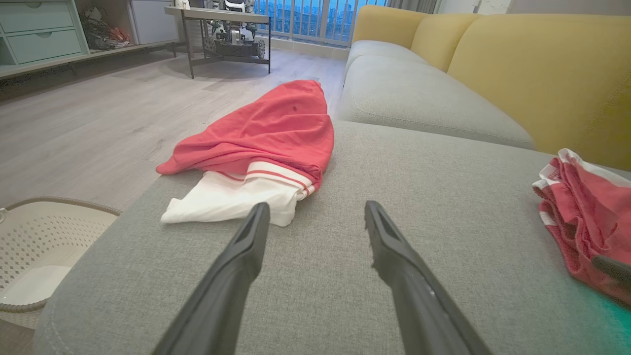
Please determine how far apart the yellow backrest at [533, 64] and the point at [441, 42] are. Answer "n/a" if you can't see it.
About 956 mm.
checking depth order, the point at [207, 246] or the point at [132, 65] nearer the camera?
The point at [207, 246].
